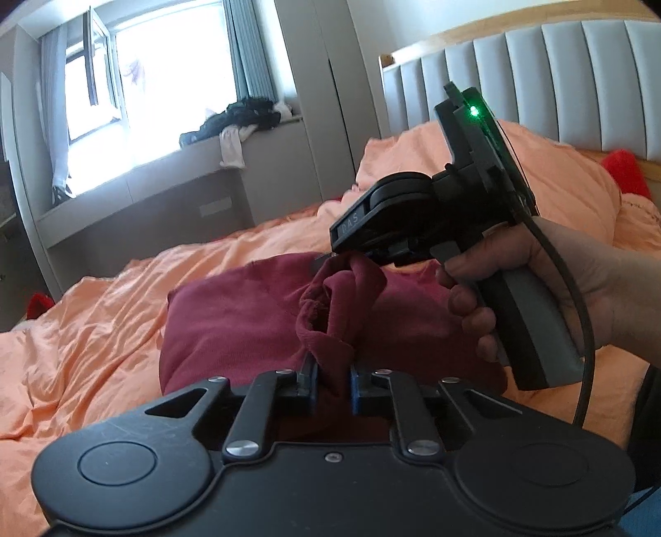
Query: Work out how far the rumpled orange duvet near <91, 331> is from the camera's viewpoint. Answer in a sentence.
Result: The rumpled orange duvet near <91, 331> lies at roughly 0.45 m from the camera.
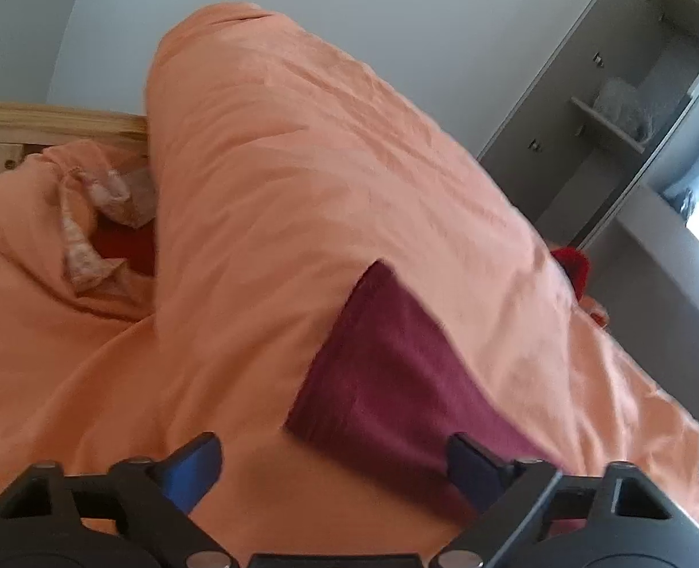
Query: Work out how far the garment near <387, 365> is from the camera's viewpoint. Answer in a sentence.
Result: The garment near <387, 365> lies at roughly 0.18 m from the camera.
